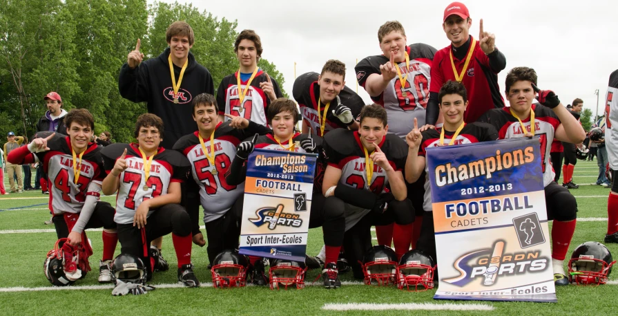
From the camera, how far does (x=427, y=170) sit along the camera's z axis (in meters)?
3.92

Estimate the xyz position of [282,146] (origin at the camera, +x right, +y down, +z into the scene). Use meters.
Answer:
(-0.22, -0.10, 4.09)

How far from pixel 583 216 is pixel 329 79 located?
4900 mm

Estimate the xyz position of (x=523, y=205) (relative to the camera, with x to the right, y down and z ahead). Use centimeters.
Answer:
(154, 34, 346)

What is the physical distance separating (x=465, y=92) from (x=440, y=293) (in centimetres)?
162

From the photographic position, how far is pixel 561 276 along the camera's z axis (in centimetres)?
357

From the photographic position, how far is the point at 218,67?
37.8 m

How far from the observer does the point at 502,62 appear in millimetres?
3947

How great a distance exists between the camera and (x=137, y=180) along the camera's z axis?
13.4 ft

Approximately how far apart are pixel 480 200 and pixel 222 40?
39983 mm

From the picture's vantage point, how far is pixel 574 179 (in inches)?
555

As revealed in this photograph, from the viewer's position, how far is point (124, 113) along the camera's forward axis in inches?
1341

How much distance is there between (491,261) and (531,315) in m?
0.58

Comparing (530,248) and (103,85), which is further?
(103,85)

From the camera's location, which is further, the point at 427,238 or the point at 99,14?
the point at 99,14

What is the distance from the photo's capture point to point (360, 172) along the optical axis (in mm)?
4027

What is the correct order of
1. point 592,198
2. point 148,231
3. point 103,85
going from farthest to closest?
point 103,85 → point 592,198 → point 148,231

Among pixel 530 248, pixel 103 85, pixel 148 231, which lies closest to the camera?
pixel 530 248

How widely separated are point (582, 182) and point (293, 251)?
1169 centimetres

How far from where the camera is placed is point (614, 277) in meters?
3.71

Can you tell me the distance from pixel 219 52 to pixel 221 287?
1498 inches

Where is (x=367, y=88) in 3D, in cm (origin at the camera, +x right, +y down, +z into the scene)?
(56, -66, 459)

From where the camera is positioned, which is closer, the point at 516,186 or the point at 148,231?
the point at 516,186
